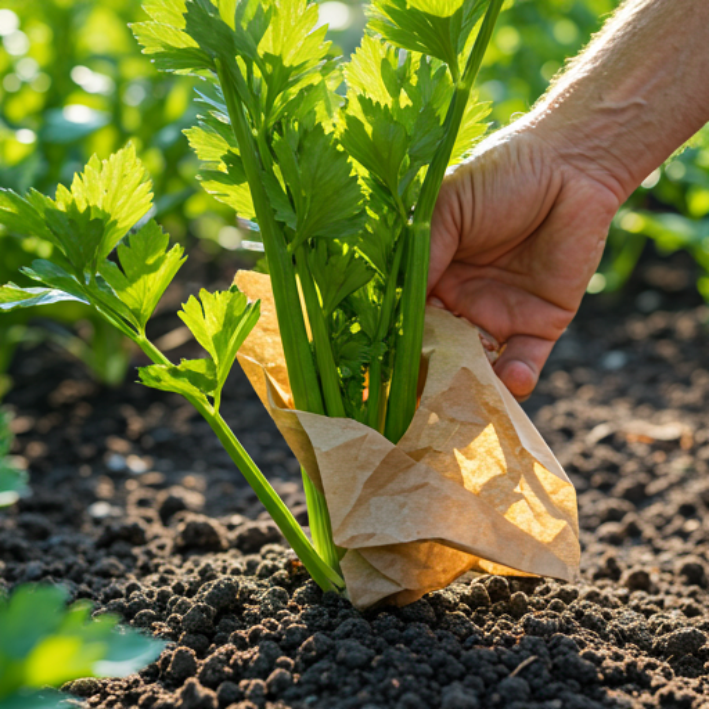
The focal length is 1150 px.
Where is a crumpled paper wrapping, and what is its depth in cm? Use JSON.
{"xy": [429, 471], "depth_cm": 58.7}
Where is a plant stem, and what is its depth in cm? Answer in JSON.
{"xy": [283, 292], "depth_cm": 58.1}
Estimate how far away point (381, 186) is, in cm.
59.0
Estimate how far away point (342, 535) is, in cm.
57.6
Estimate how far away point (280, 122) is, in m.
0.58
